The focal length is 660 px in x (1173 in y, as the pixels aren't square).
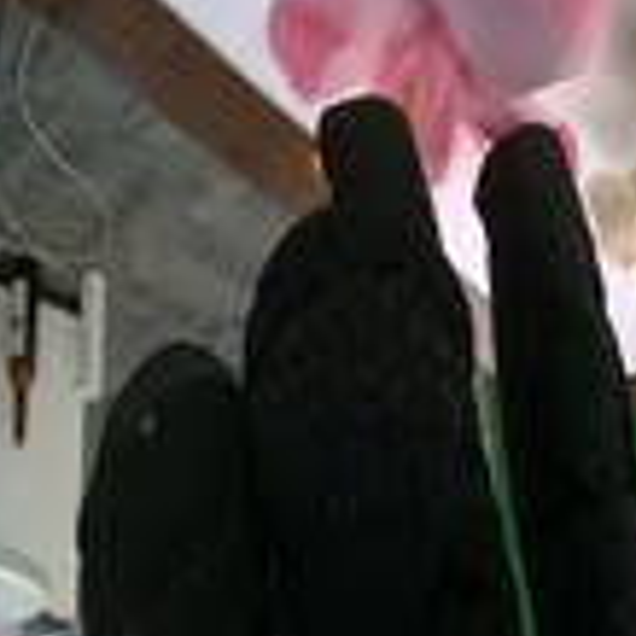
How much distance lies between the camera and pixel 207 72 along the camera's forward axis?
0.188 metres

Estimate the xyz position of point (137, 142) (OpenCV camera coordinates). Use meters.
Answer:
(-0.420, -0.230, 1.741)

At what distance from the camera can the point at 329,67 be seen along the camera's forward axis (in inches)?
6.38

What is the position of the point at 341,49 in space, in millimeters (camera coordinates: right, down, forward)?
(6, -36, 164)

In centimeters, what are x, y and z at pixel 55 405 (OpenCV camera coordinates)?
(-74.3, 15.2, 209.8)

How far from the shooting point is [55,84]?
1620 mm

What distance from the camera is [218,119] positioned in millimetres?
201

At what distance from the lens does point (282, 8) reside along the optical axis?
0.167 metres

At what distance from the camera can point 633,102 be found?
18.4 cm

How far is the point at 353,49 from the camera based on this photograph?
0.543 feet

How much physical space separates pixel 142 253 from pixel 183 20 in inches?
76.65

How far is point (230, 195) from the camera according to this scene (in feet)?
6.162

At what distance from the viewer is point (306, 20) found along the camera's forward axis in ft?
0.538
